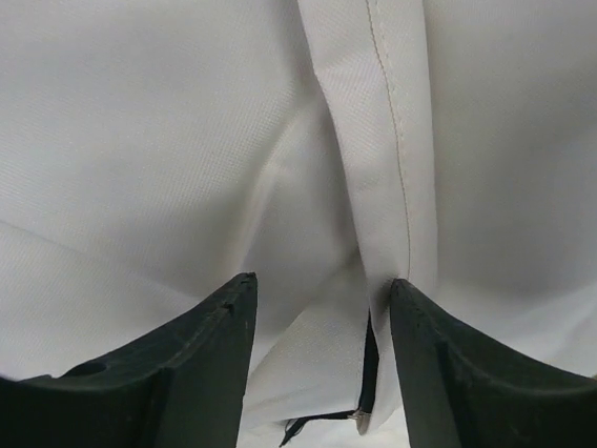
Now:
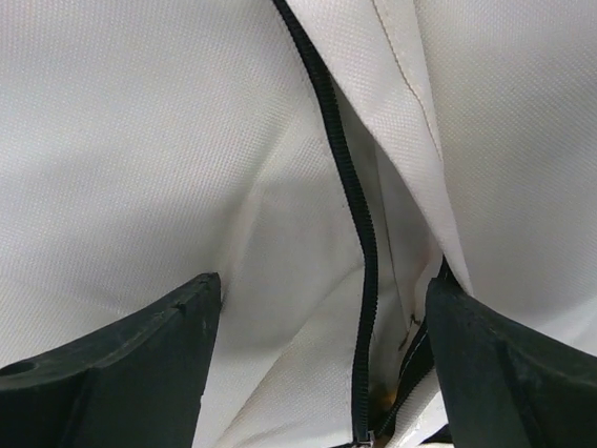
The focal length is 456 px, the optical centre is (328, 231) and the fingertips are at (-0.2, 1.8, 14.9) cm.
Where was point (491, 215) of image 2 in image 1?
[500, 193]
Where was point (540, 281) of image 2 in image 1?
[547, 262]
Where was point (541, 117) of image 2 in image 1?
[549, 97]
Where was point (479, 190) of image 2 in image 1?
[489, 169]
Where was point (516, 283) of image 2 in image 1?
[524, 262]
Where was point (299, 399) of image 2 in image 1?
[310, 368]
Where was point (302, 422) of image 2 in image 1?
[312, 389]
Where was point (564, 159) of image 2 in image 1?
[571, 140]
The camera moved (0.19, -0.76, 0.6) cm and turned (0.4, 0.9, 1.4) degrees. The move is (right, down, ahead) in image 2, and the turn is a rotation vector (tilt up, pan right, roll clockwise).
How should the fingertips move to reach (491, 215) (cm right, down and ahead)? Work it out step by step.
In image 1: (500, 193)
Lens distortion: small
With the camera's turn undone = (500, 193) rotated by (-0.4, -0.9, -1.4) degrees = (491, 192)
Disparity in y = 192 - 215 = -23 px
Pixels from centre = 192 - 231 = -39 px
Depth = (focal length × move down - pixels from centre × move ahead) / disparity = (456 × (-0.76) - (-39) × 0.6) / (-23) = (-346.56 - (-23.4)) / (-23) = -323.16 / (-23) = 14.1 cm
Right of the camera = (x - centre x) × depth / focal length = (491 - 328) × 14.1 / 456 = 5.0 cm
Down from the camera = (y - centre y) × depth / focal length = (215 - 231) × 14.1 / 456 = -0.5 cm
Offset = (right, down, depth) - fingertips = (5.0, -0.5, 14.1) - (-0.2, 1.8, 14.9) = (5.2, -2.3, -0.8) cm
Between the fingers? no
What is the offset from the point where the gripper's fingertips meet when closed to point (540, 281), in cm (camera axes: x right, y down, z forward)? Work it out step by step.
In image 1: (547, 262)
Lens distortion: small
With the camera's turn undone = (547, 262) rotated by (-0.4, -0.9, -1.4) degrees = (539, 260)
Disparity in y = 260 - 281 = -21 px
Pixels from centre = 260 - 231 = 29 px
Depth = (focal length × move down - pixels from centre × move ahead) / disparity = (456 × (-0.76) - 29 × 0.6) / (-21) = (-346.56 - 17.4) / (-21) = -363.96 / (-21) = 17.3 cm
Right of the camera = (x - centre x) × depth / focal length = (540 - 328) × 17.3 / 456 = 8.0 cm
Down from the camera = (y - centre y) × depth / focal length = (281 - 231) × 17.3 / 456 = 1.9 cm
Offset = (right, down, depth) - fingertips = (8.0, 1.9, 17.3) - (-0.2, 1.8, 14.9) = (8.2, 0.1, 2.4) cm
Between the fingers? no
